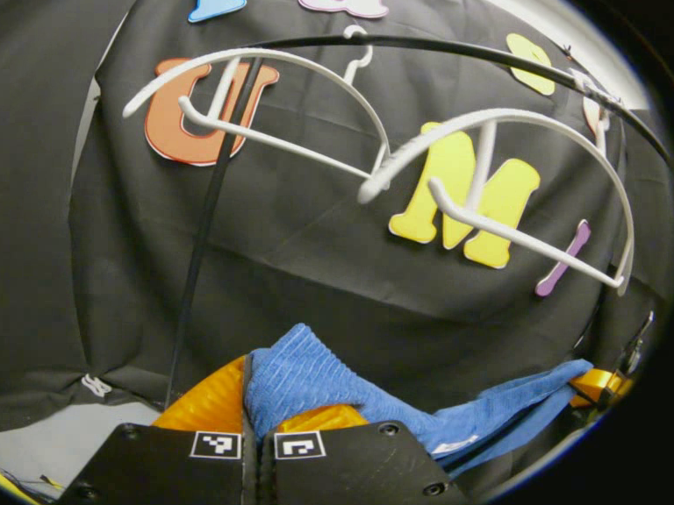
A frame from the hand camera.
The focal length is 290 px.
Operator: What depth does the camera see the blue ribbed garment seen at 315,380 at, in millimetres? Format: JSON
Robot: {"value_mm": 106}
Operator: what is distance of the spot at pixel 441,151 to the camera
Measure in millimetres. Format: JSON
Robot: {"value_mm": 526}
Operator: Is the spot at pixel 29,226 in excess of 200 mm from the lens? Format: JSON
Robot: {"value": true}
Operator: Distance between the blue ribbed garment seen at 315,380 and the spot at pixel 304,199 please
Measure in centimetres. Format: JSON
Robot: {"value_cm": 48.4}
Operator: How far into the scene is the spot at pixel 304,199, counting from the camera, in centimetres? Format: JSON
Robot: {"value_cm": 55.1}
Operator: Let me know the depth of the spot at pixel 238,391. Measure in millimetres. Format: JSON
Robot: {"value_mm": 95}
